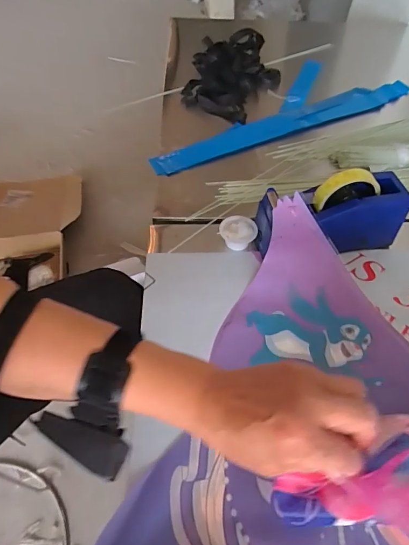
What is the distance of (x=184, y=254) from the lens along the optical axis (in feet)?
1.857

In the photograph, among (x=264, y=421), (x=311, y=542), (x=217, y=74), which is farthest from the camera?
(x=217, y=74)

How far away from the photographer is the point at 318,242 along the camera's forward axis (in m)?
0.505

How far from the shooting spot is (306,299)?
0.510 meters

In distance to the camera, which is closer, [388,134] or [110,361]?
[110,361]

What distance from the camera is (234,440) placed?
27.3cm

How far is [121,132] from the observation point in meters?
1.440

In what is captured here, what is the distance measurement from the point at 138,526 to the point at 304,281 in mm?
323

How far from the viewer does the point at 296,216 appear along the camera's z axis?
0.503 metres

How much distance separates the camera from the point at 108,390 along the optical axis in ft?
0.960

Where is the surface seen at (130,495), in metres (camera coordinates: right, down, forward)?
(-0.071, 0.214, 0.396)

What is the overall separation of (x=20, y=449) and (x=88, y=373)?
0.647 meters

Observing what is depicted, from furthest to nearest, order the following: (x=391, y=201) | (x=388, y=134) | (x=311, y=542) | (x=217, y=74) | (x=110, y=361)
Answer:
(x=217, y=74)
(x=388, y=134)
(x=391, y=201)
(x=311, y=542)
(x=110, y=361)

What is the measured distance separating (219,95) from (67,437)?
705 millimetres

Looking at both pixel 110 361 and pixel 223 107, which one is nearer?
pixel 110 361

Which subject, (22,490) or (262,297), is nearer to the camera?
(262,297)

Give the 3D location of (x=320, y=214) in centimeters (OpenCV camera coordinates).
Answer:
(15.8, -8.1, 51.2)

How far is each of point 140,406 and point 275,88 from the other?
78.7 cm

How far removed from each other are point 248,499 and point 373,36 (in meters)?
1.232

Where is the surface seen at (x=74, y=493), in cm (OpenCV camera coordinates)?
(-25.1, 42.2, 79.4)

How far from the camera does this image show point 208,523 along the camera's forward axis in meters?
0.381

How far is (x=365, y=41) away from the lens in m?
1.085

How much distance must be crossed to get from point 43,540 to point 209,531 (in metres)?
0.532
